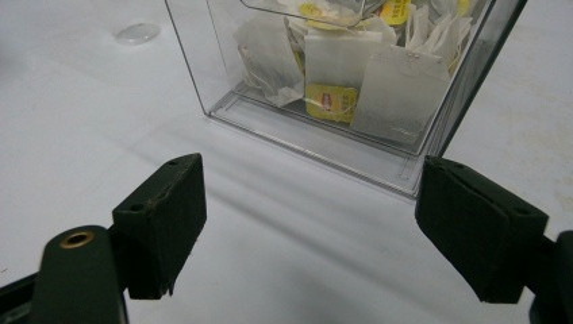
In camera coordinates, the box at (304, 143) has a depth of 20 centimetres.
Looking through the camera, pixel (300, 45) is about 17 centimetres away.
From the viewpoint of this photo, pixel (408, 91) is 15 centimetres away.
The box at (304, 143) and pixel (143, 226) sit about 14 centimetres from each other.
